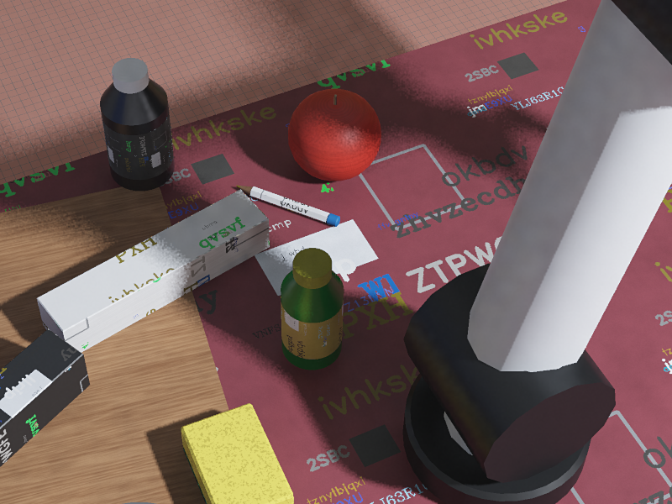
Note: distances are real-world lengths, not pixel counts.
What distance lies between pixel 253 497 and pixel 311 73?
4.348ft

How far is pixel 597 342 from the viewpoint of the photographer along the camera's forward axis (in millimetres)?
1137

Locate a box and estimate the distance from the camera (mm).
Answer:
(155, 271), 1125 mm

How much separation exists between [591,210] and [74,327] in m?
0.45

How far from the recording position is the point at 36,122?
2159mm

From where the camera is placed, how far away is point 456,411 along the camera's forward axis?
97.2 cm

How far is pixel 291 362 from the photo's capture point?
3.661ft

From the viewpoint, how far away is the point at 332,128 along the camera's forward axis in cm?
118.8

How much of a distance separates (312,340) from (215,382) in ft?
0.29

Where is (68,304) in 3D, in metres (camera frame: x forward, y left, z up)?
(1.102, 0.214, -0.042)

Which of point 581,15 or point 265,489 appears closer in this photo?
point 265,489

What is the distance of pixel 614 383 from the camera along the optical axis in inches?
43.75

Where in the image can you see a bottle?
(137, 128)

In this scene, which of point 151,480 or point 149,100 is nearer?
point 151,480

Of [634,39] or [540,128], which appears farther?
[540,128]

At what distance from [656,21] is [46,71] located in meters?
1.65

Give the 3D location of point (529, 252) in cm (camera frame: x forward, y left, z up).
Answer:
(87.9, -12.4, 0.0)

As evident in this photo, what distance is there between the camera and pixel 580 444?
100.8 centimetres

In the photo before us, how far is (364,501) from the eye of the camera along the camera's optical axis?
3.409ft
